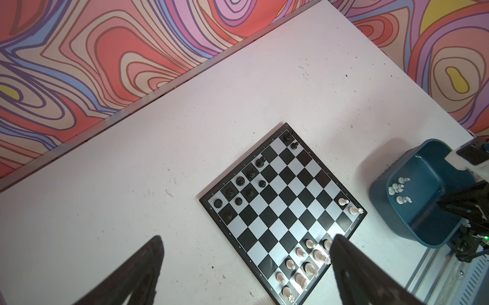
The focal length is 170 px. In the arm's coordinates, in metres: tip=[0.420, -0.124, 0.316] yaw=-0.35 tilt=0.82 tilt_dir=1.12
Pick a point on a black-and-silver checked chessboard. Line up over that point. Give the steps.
Black-and-silver checked chessboard: at (293, 211)
Going straight down, the gripper lands at: (228, 224)
Offset right in the image ≈ 0.145 m
Offset up in the image ≈ 0.024 m
Image right, in the arm's axes = (cos(yaw), sin(yaw)) = (cos(-0.35), sin(-0.35)) = (0.939, -0.343)
Image up, in the arm's axes = (-sin(yaw), cos(yaw)) = (0.343, 0.939)
Move = offset right * image right + offset up * image up = 0.145 * (0.939, -0.343) + 0.024 * (0.343, 0.939) = (0.144, -0.027) m
Target = tip + move = (0.420, -0.124) + (0.144, -0.027) = (0.564, -0.151) m
Length of the move = sqrt(0.144^2 + (-0.027)^2) = 0.147 m
Lined up before moving (within 0.02 m)? 0.147 >= 0.02, so no
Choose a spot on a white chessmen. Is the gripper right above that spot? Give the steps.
White chessmen: at (286, 291)
Going straight down, the gripper lands at: (228, 224)
Offset right in the image ≈ 0.116 m
Offset up in the image ≈ -0.115 m
Image right, in the arm's axes = (cos(yaw), sin(yaw)) = (cos(-0.35), sin(-0.35)) = (0.939, -0.343)
Image up, in the arm's axes = (-sin(yaw), cos(yaw)) = (0.343, 0.939)
Move = offset right * image right + offset up * image up = 0.116 * (0.939, -0.343) + (-0.115) * (0.343, 0.939) = (0.069, -0.148) m
Target = tip + move = (0.420, -0.124) + (0.069, -0.148) = (0.489, -0.272) m
Length of the move = sqrt(0.069^2 + (-0.148)^2) = 0.163 m
Lined up (within 0.02 m)? 0.163 >= 0.02, so no
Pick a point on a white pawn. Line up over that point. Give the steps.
White pawn: at (354, 210)
Going straight down, the gripper lands at: (228, 224)
Offset right in the image ≈ 0.290 m
Offset up in the image ≈ 0.026 m
Image right, in the arm's axes = (cos(yaw), sin(yaw)) = (cos(-0.35), sin(-0.35)) = (0.939, -0.343)
Image up, in the arm's axes = (-sin(yaw), cos(yaw)) = (0.343, 0.939)
Move = offset right * image right + offset up * image up = 0.290 * (0.939, -0.343) + 0.026 * (0.343, 0.939) = (0.281, -0.075) m
Target = tip + move = (0.420, -0.124) + (0.281, -0.075) = (0.701, -0.199) m
Length of the move = sqrt(0.281^2 + (-0.075)^2) = 0.291 m
Lined up before moving (within 0.02 m)? 0.291 >= 0.02, so no
